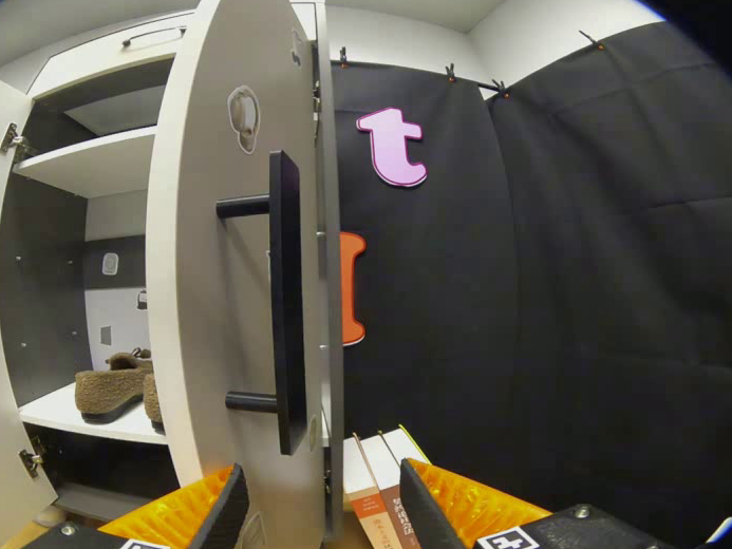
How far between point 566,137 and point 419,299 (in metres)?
0.743

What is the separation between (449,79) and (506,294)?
87.4 centimetres

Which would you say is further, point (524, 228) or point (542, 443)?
point (524, 228)

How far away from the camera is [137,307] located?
0.603 meters

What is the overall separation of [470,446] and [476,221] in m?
0.751

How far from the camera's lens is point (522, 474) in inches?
31.41

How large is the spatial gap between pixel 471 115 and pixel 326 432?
3.733ft

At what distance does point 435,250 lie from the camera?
0.908m

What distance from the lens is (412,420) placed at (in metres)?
0.844

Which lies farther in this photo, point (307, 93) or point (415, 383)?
point (415, 383)

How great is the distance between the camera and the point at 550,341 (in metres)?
0.855

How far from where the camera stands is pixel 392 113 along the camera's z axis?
3.049 ft

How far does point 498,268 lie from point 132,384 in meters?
0.942

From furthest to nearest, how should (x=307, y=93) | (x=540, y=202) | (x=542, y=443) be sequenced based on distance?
1. (x=540, y=202)
2. (x=542, y=443)
3. (x=307, y=93)

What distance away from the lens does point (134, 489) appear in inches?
15.21

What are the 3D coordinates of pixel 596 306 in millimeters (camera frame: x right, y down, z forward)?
(624, 75, 753)

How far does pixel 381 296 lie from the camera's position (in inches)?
33.93

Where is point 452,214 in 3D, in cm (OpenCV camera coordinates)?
(24.9, -19.4, 93.4)

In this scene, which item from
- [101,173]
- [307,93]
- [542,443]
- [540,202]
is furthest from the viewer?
[540,202]

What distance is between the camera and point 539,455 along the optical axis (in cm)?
78.1

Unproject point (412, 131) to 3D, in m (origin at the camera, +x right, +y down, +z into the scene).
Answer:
(0.154, -0.491, 0.940)

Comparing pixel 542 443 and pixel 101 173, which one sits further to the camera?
pixel 542 443

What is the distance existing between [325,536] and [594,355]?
79.5 centimetres
